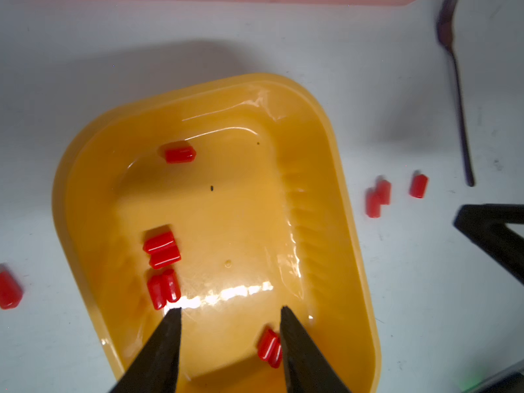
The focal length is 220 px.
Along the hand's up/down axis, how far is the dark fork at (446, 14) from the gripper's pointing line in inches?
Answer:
up by 5.6 inches
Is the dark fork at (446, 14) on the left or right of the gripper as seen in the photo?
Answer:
right
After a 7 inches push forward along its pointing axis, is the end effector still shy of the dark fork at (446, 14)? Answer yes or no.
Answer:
yes
